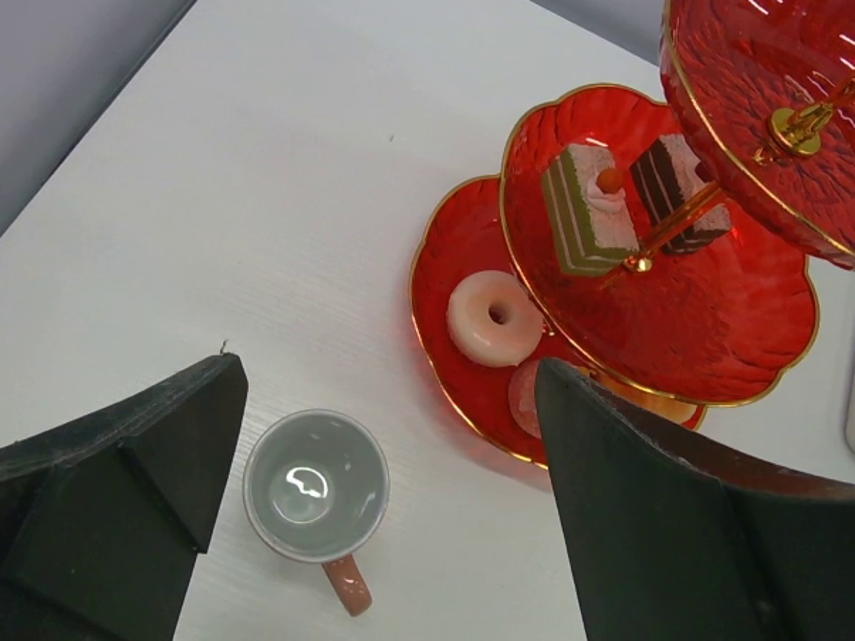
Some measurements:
Looking at the picture, are the fingertips to the right or to the left of the pale doughnut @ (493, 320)?

left

Determine whether the green layered cake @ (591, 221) must move left or right to become horizontally centred in the image.

left

Taking the green layered cake as the starting point, is the pale doughnut up or down in the frame?

down

Would the gripper's fingertips be short of the green layered cake after a 0.059 m push forward?

yes

